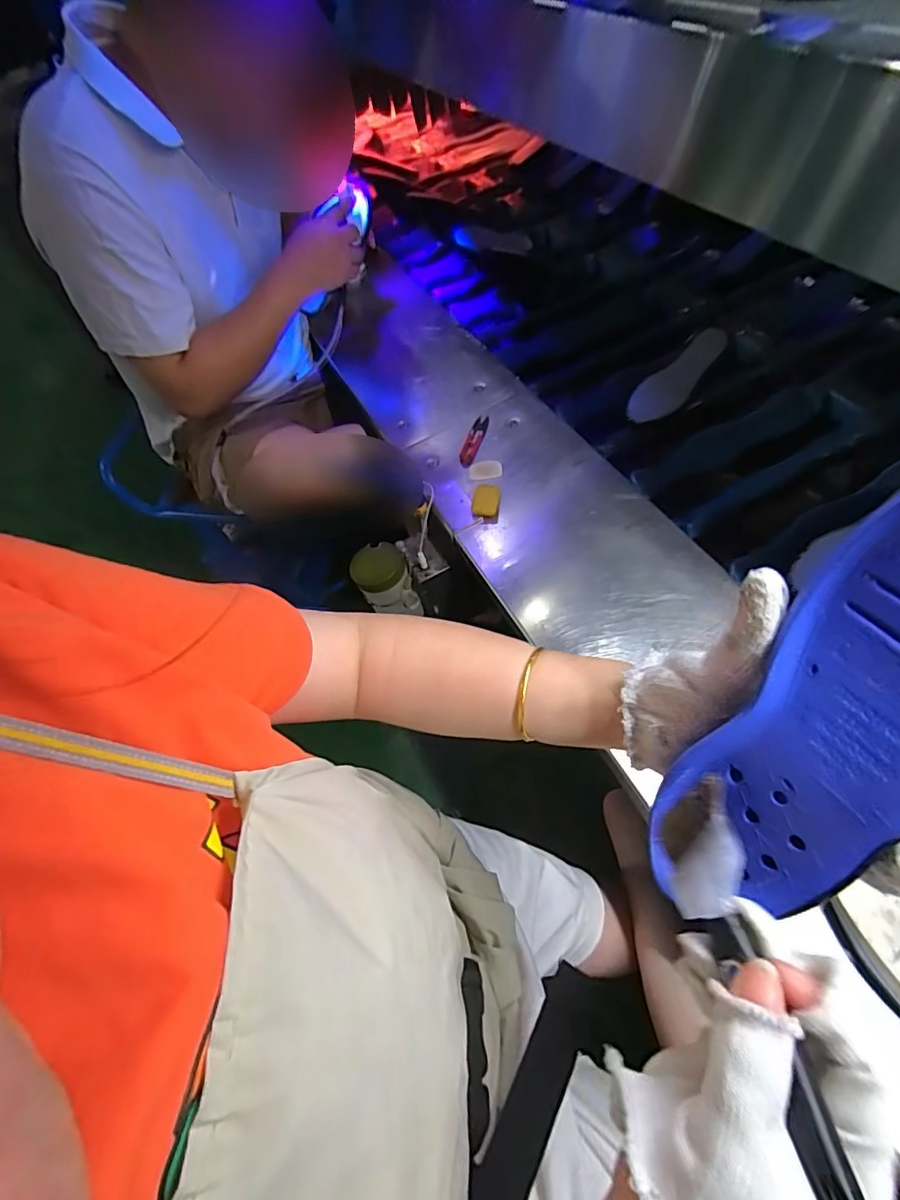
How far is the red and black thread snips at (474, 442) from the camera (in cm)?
78.3
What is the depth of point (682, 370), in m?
0.78
